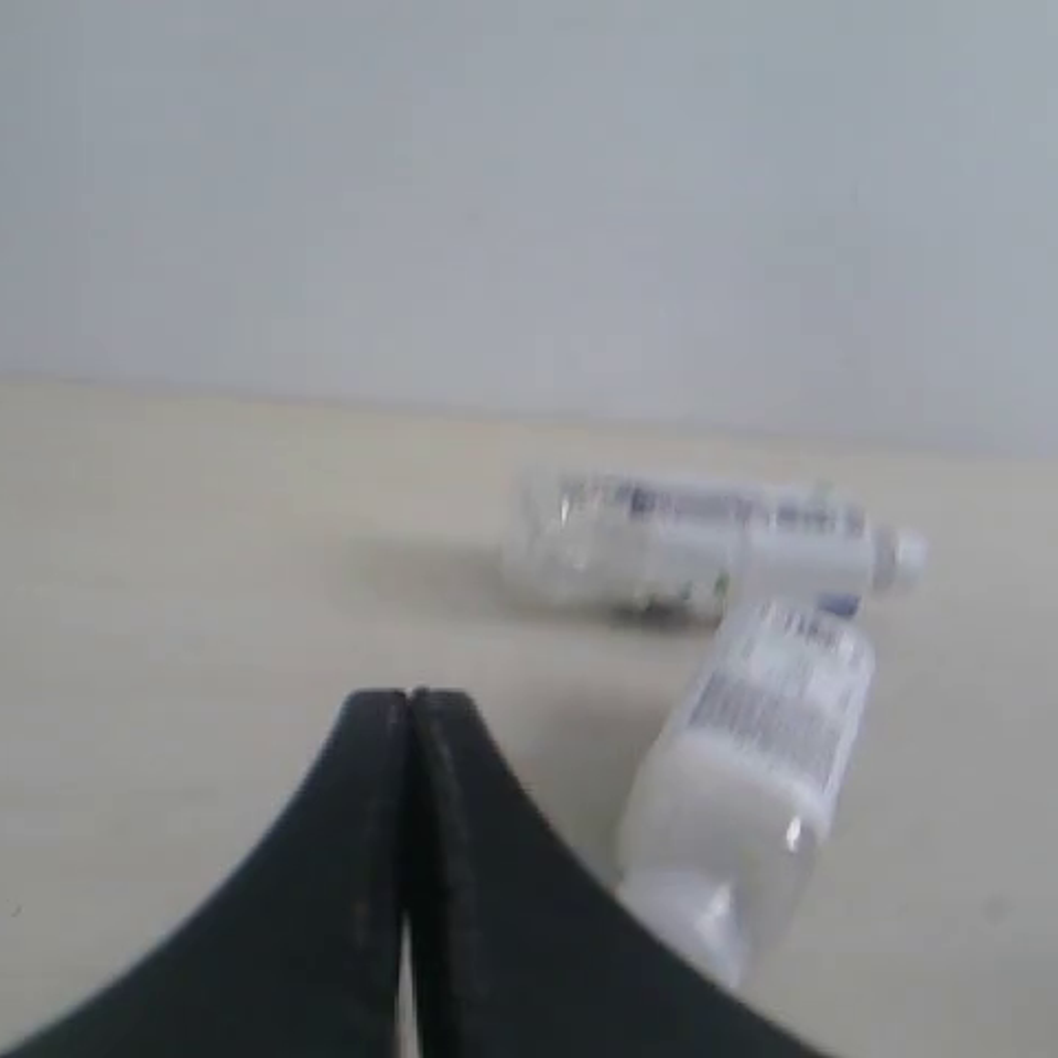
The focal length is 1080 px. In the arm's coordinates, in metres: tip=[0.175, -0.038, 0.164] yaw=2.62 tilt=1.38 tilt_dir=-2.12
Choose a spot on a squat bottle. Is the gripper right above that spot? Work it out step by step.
Squat bottle: at (765, 739)
Spot straight below the gripper: below the image
Offset right in the image ≈ 0.135 m
Offset up in the image ≈ 0.178 m
Image right, in the arm's axes = (cos(yaw), sin(yaw)) = (cos(2.62), sin(2.62)) = (-0.867, 0.498)
Image up, in the arm's axes = (-sin(yaw), cos(yaw)) = (-0.498, -0.867)
Move = offset right × image right + offset up × image up = 0.135 × (-0.867, 0.498) + 0.178 × (-0.498, -0.867) = (-0.206, -0.087) m
Target = tip + move = (0.175, -0.038) + (-0.206, -0.087) = (-0.031, -0.125) m
Length of the move = √((-0.206)² + (-0.087)²) = 0.224 m
Lined up (within 0.02 m)? 0.224 ≥ 0.02, so no
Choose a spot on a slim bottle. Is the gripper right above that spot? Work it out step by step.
Slim bottle: at (699, 538)
Spot straight below the gripper: below the image
Offset right in the image ≈ 0.154 m
Offset up in the image ≈ 0.330 m
Image right, in the arm's axes = (cos(yaw), sin(yaw)) = (cos(2.62), sin(2.62)) = (-0.867, 0.498)
Image up, in the arm's axes = (-sin(yaw), cos(yaw)) = (-0.498, -0.867)
Move = offset right × image right + offset up × image up = 0.154 × (-0.867, 0.498) + 0.330 × (-0.498, -0.867) = (-0.298, -0.209) m
Target = tip + move = (0.175, -0.038) + (-0.298, -0.209) = (-0.123, -0.247) m
Length of the move = √((-0.298)² + (-0.209)²) = 0.364 m
Lined up (within 0.02 m)? 0.364 ≥ 0.02, so no
